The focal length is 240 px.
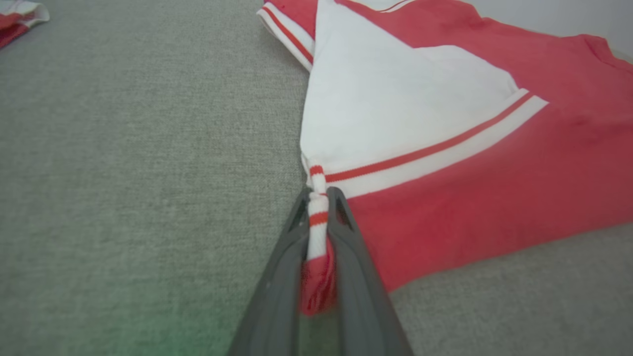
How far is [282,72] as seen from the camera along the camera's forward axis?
134mm

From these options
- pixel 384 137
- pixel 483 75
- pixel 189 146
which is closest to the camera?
pixel 189 146

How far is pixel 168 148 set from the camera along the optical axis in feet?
0.339

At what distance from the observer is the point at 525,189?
124 millimetres

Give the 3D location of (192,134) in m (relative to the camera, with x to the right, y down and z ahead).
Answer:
(-0.056, -0.024, 0.108)

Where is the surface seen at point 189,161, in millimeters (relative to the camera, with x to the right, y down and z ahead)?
(-54, -11, 101)

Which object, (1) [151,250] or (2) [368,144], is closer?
(1) [151,250]

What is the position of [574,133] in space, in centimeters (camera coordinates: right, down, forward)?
(16.4, -3.5, 14.5)

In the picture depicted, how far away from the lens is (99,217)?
3.45 inches

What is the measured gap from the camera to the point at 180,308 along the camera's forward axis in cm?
7.9

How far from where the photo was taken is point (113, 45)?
0.130 metres

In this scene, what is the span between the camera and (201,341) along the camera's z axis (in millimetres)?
77

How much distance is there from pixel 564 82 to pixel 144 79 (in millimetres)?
281

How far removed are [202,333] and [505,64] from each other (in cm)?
24.9

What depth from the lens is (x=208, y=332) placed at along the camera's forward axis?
0.078 metres

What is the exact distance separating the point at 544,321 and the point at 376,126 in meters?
0.114

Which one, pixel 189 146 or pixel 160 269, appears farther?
pixel 189 146

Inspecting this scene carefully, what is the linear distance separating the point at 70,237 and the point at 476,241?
164 mm

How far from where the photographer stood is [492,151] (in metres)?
0.133

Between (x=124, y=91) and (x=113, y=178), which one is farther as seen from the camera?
(x=124, y=91)

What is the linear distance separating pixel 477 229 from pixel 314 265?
0.082m

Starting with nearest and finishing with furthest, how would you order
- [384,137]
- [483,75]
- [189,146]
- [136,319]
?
[136,319]
[189,146]
[384,137]
[483,75]

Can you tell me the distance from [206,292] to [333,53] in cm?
14.8
